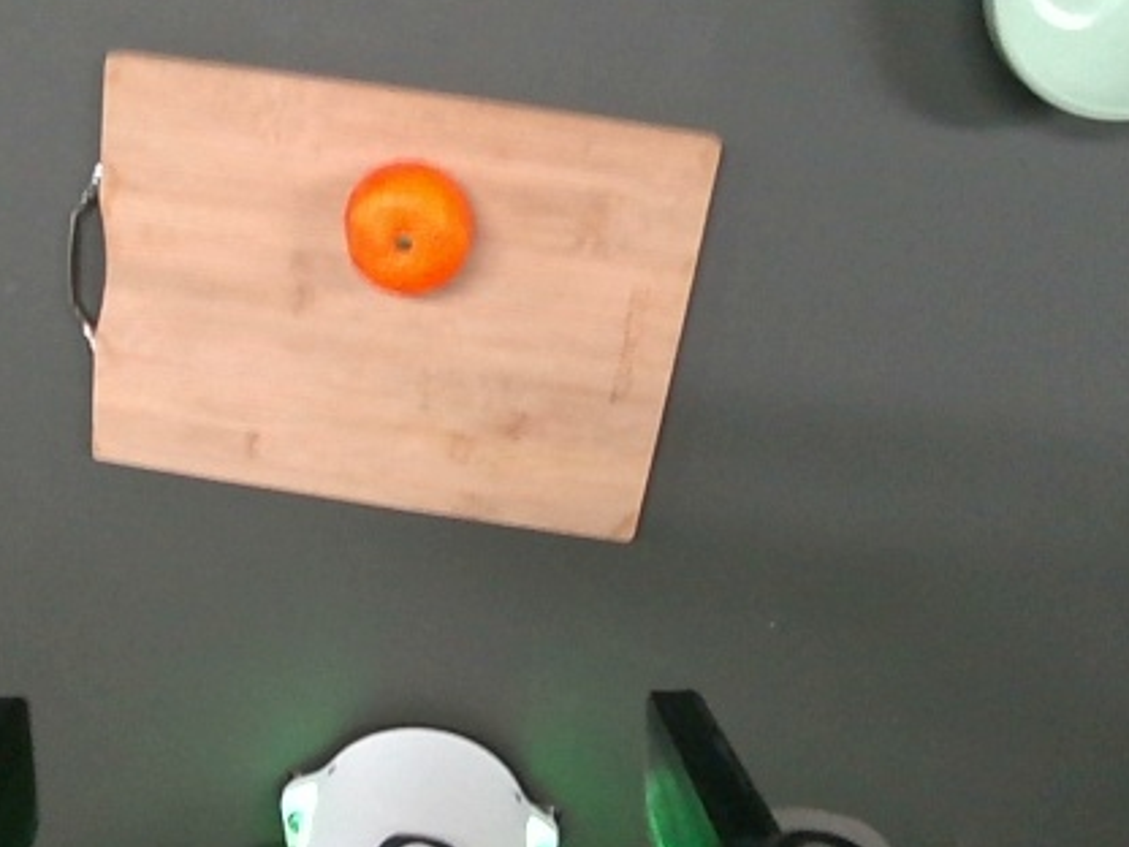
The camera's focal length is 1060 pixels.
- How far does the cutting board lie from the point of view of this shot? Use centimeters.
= 60.1
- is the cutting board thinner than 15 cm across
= nope
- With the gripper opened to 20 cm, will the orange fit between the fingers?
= yep
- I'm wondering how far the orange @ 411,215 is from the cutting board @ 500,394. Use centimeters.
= 13.5
